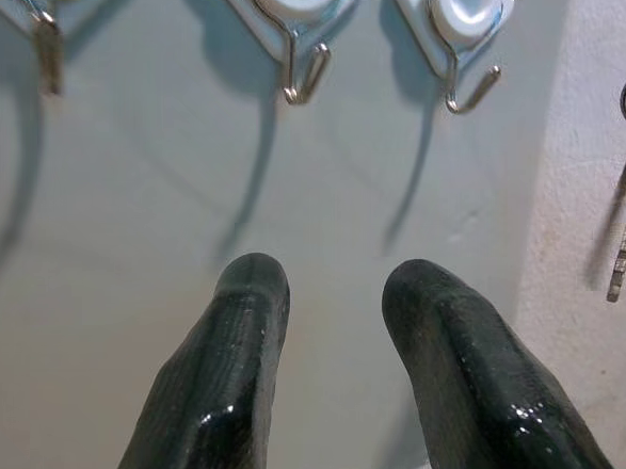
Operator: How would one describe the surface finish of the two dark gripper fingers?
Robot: Glossy, with bright highlights
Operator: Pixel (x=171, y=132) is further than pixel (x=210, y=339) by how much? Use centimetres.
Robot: 4.5
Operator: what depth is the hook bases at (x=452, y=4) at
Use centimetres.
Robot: 14.3
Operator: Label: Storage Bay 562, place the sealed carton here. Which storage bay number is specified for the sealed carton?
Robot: The sealed carton is to be placed in storage bay 562.
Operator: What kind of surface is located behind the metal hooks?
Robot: A smooth, pale grey panel
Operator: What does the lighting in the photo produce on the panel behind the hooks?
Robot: The lighting casts soft, bluish shadows on the panel.
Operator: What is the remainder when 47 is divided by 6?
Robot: The remainder when 47 is divided by 6 is 5.
